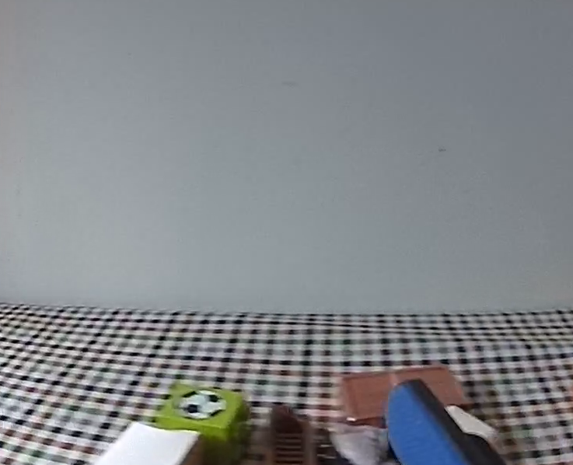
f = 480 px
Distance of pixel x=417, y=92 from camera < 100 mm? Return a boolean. false
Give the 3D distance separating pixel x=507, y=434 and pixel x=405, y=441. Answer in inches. 6.9 in
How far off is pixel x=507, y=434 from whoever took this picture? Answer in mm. 236 mm
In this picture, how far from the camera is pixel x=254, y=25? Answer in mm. 330 mm
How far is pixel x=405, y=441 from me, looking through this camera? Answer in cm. 10.6 cm
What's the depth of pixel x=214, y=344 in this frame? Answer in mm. 344 mm
